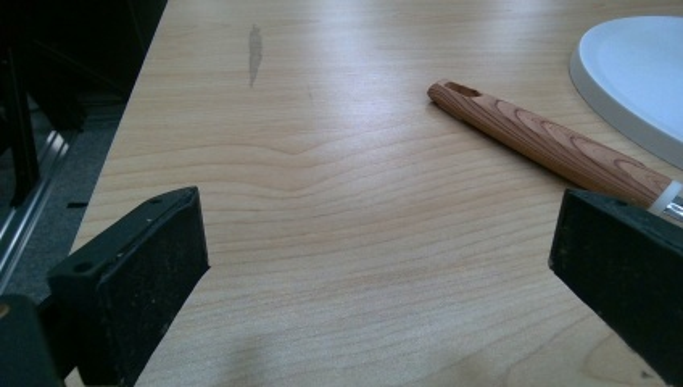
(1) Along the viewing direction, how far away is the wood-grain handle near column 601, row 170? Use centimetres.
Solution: Somewhere near 14.9cm.
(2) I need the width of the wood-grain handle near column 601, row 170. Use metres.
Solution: Around 0.019m across.
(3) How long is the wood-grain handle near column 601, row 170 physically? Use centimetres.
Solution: Roughly 11.6cm at its longest.
